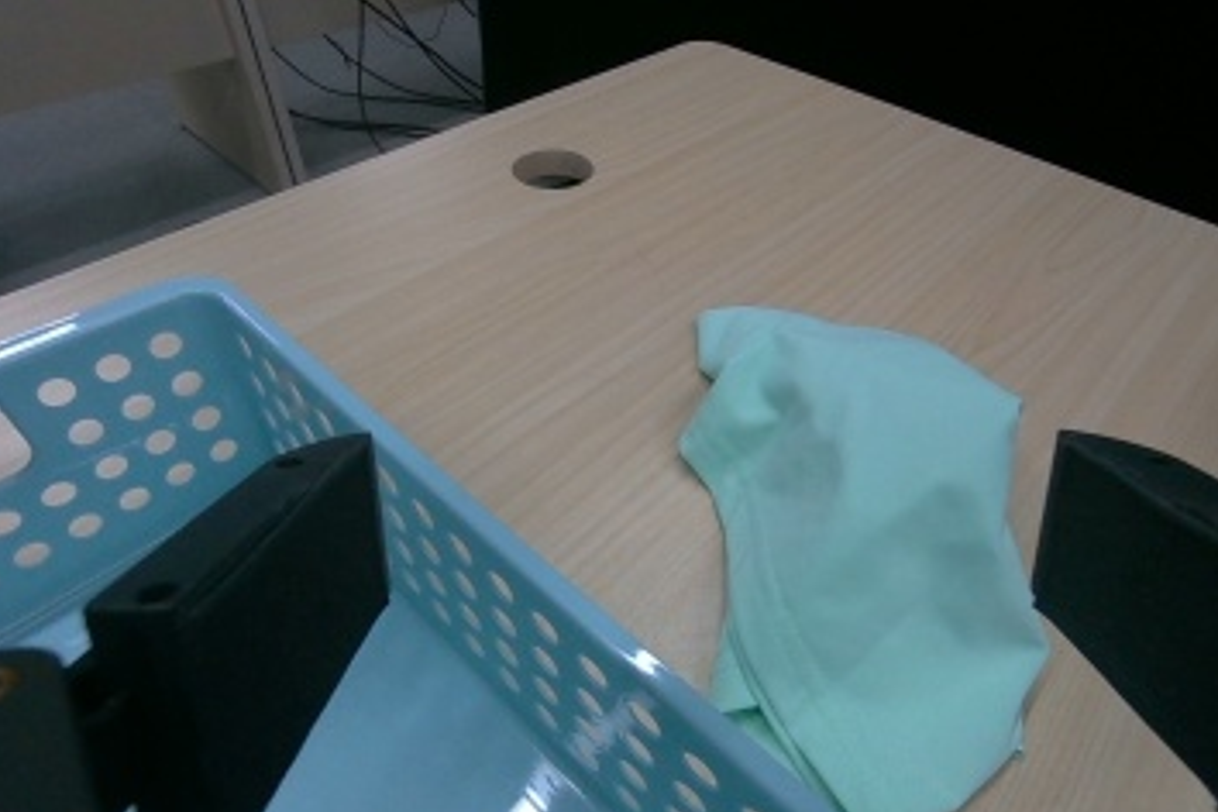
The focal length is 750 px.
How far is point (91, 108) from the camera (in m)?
1.930
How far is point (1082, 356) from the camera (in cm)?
35.6
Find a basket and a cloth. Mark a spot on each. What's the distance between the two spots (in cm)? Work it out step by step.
Basket: at (507, 713), depth ≈ 22.0 cm
Cloth: at (851, 435), depth ≈ 23.8 cm
Offset in the image plane ≈ 13.4 cm
Depth offset = 23.8 - 22.0 = 1.8 cm
Total distance = sqrt(offset in the image plane^2 + depth offset^2) = sqrt(13.4^2 + 1.8^2) = 13.5 cm
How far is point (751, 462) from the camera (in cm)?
27.7
